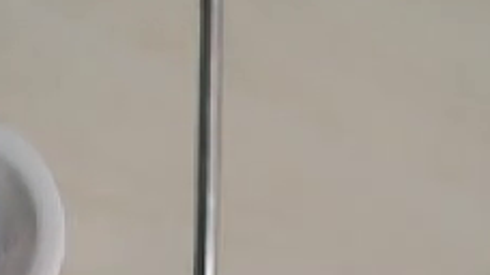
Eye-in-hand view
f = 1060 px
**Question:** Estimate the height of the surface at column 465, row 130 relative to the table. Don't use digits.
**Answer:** Zero millimetres.

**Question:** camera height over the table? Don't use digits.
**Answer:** Two hundred twenty-seven millimetres.

